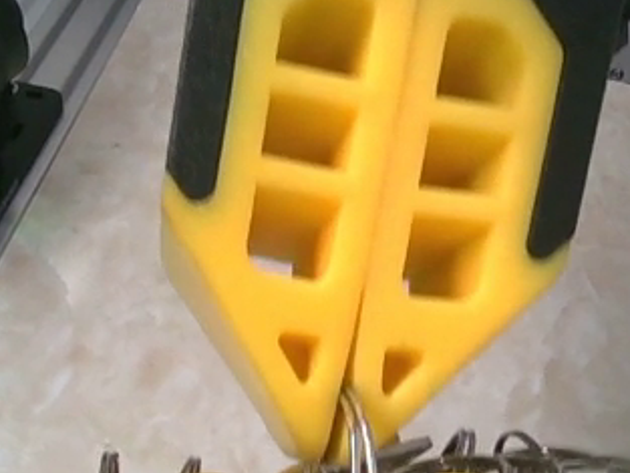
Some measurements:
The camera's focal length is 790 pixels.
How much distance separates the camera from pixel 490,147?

About 9.9 cm.

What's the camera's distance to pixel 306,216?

Roughly 9.8 cm.

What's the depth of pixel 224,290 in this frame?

I'd estimate 9.3 cm.

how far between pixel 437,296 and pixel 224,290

Roughly 3.1 cm in a straight line.

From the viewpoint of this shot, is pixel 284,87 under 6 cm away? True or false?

False.

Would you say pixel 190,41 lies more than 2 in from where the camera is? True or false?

True.

